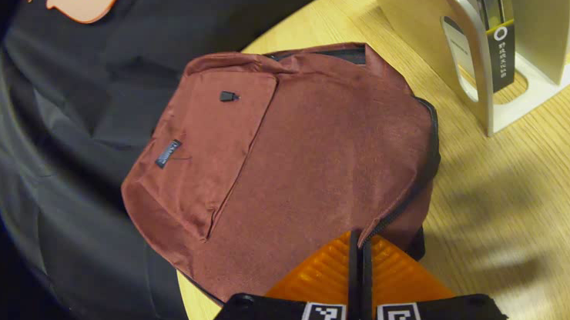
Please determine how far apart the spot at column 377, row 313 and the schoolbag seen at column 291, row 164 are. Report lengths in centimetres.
17.4
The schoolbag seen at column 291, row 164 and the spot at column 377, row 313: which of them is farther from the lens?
schoolbag seen at column 291, row 164
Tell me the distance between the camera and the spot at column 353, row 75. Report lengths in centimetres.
21.8
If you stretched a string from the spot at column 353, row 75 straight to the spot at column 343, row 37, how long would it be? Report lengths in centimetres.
18.3
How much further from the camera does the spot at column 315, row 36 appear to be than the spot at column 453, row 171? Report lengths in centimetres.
21.9
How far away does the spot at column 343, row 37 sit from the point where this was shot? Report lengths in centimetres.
34.4
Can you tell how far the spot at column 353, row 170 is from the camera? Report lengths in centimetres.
18.8
